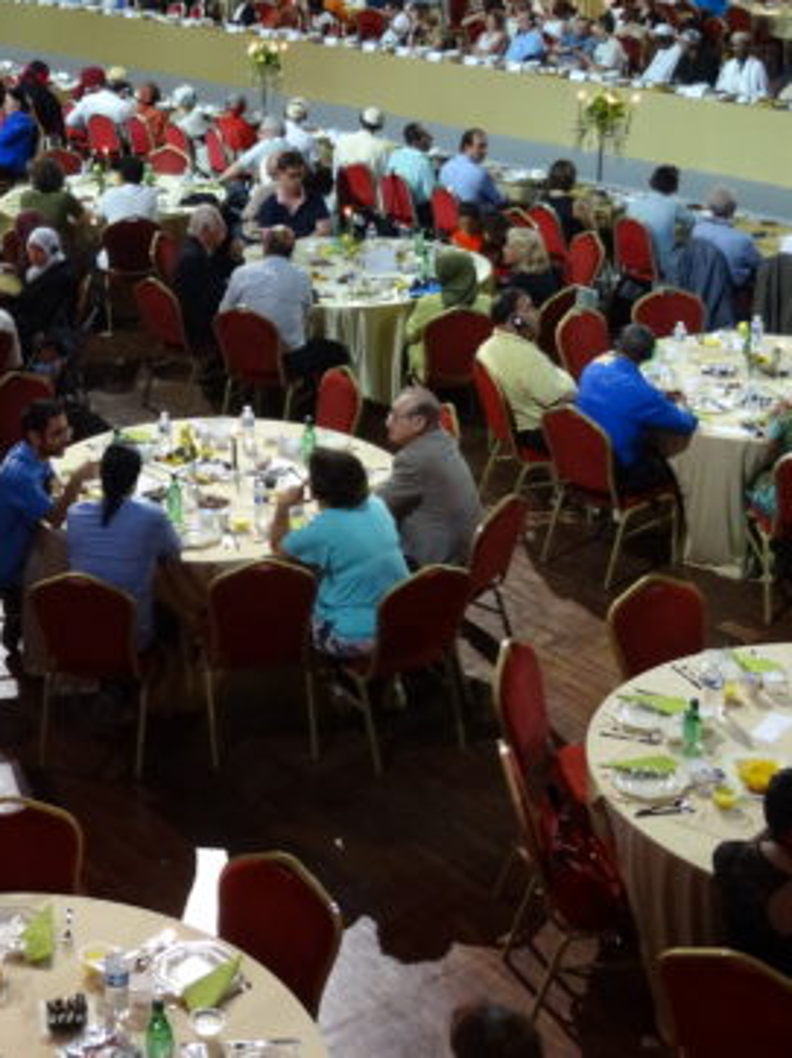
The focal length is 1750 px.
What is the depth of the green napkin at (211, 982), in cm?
437.1
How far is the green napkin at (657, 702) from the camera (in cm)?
560.2
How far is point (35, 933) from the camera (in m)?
4.562
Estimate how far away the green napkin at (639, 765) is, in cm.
525.8
